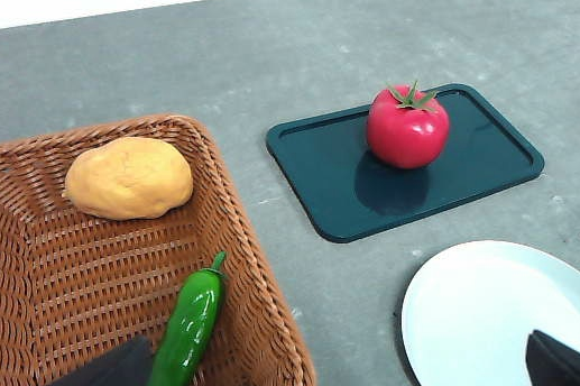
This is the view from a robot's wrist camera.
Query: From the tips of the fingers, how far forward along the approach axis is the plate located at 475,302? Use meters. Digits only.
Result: 0.272
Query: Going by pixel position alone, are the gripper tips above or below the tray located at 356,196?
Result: below
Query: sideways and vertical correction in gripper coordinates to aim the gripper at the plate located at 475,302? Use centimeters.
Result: right 11.2 / down 13.9
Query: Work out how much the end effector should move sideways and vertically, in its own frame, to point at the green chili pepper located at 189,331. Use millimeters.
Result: left 103 / down 117
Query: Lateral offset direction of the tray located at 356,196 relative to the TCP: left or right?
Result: right
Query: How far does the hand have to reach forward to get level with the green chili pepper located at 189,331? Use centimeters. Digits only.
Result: 19.2
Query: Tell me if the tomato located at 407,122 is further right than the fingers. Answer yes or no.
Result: yes
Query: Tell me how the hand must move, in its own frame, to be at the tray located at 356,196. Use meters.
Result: right 0.014 / down 0.076 / forward 0.367
